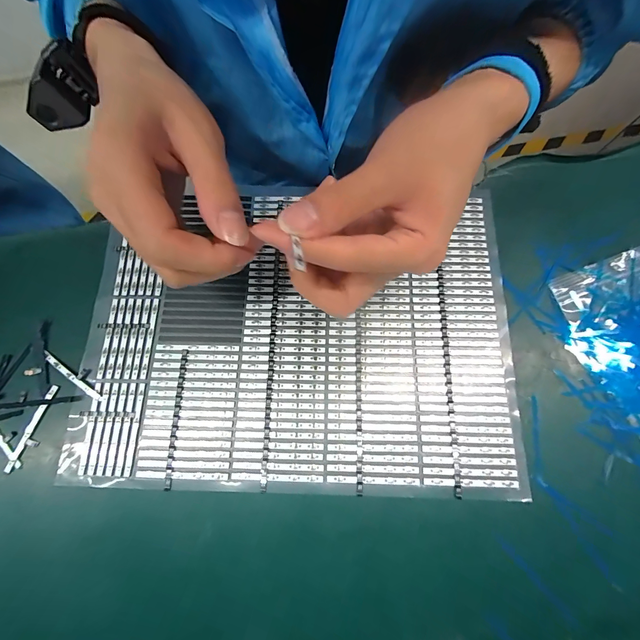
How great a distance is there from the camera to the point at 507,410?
20.8 centimetres

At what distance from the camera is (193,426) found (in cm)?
21.0

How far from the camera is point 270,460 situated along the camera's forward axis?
0.667 feet

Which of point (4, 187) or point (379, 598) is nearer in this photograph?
point (379, 598)

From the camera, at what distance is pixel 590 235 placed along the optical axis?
0.239 meters

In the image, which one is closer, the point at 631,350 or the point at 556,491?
the point at 556,491

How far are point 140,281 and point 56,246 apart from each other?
8.2 cm

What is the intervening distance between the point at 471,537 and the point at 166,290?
0.272m

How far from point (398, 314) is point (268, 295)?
9.9cm

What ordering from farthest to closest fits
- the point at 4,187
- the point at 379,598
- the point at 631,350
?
1. the point at 4,187
2. the point at 631,350
3. the point at 379,598

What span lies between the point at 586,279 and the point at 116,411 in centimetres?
35.5

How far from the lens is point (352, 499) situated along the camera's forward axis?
0.197 m

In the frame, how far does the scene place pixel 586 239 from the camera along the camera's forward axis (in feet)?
0.782

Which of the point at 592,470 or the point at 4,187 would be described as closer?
the point at 592,470

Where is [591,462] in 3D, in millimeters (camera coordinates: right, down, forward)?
(179, 94, 200)

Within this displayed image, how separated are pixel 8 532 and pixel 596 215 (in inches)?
18.95

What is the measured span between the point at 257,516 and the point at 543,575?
0.180m

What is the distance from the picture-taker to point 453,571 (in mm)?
189

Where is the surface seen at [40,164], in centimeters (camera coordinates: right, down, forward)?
(-64.8, -36.1, 70.7)

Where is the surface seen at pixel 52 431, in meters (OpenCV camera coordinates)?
(-0.186, 0.077, 0.212)

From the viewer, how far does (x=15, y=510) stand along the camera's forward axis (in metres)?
0.202

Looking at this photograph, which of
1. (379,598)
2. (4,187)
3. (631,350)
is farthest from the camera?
(4,187)

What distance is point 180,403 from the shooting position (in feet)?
0.700
